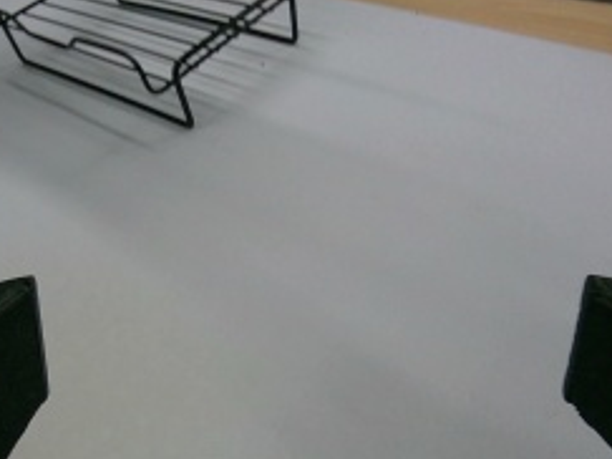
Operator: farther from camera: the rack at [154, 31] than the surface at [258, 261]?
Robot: yes
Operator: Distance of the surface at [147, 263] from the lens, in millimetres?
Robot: 259 mm
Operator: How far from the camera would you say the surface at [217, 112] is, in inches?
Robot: 13.4 in
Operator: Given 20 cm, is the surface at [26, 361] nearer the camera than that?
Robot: yes
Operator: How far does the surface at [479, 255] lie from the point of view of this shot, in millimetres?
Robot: 243 mm
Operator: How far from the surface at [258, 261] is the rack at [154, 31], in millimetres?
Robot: 262 mm
